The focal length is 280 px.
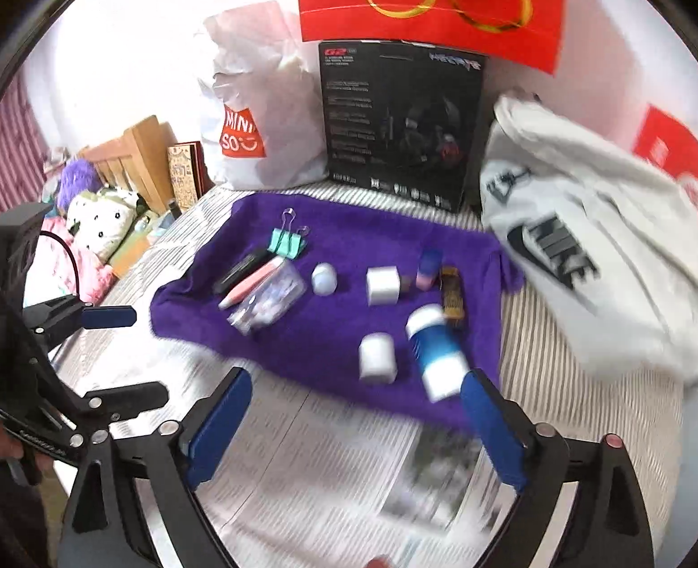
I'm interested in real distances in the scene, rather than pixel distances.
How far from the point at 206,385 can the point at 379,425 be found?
0.170 m

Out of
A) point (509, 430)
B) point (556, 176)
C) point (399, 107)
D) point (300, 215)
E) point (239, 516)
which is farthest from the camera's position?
point (300, 215)

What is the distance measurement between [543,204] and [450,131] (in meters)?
0.141

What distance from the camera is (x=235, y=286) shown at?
300mm

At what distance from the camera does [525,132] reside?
206 mm

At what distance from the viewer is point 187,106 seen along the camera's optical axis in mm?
553

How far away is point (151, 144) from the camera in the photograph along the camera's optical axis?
614 millimetres

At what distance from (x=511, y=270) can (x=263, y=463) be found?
1.084ft

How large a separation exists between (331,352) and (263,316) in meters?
0.074

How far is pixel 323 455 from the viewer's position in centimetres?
19.4

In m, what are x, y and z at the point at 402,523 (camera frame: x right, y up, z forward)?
(0.040, -0.184, 0.151)

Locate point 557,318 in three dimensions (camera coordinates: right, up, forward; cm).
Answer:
(22.9, -3.6, 24.0)

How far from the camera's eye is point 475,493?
0.520 ft

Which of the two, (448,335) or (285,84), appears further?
(285,84)

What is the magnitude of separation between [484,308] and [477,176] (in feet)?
0.674

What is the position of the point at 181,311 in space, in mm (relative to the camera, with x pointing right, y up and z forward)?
(-173, -27, 247)

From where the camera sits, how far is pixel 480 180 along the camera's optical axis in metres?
0.320

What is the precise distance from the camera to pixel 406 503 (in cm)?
16.3

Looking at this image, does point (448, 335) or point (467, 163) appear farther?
point (467, 163)

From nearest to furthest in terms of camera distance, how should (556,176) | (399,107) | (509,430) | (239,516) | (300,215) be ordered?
(509,430)
(239,516)
(556,176)
(399,107)
(300,215)

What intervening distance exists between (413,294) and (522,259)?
0.455 ft

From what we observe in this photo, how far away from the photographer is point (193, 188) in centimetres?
70.0

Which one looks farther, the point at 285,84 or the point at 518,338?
the point at 285,84
